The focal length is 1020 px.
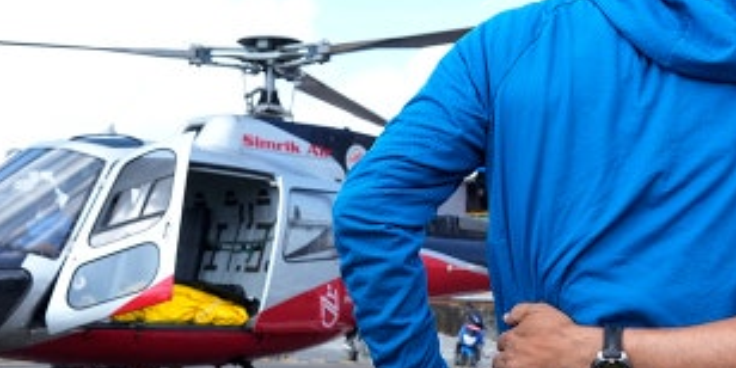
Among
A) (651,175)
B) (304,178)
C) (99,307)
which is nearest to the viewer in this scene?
(651,175)

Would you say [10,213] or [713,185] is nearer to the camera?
[713,185]

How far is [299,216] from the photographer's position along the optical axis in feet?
25.7

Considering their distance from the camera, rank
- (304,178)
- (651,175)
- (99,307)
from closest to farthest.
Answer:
(651,175) → (99,307) → (304,178)

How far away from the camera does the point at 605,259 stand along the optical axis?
4.74ft

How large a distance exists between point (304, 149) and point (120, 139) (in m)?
1.69

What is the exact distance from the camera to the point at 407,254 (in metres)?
1.50

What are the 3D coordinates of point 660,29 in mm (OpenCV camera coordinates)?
(420, -221, 1444)

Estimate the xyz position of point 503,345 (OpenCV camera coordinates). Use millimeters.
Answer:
(201, 239, 1511)

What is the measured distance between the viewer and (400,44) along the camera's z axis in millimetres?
8288

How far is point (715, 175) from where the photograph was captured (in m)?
1.42

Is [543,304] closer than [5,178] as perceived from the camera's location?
Yes

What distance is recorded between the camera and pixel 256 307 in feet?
25.1

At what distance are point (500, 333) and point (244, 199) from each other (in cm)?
727

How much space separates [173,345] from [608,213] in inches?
238

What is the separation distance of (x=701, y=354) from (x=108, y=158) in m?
6.03

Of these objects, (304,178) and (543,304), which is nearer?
(543,304)

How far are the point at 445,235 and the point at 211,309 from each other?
259cm

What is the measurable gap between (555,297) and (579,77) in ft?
1.07

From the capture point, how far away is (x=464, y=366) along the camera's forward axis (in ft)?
54.6

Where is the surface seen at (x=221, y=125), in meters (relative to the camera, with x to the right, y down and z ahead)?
(-1.12, -0.45, 7.84)

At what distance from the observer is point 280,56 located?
28.3 feet

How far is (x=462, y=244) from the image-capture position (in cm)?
925
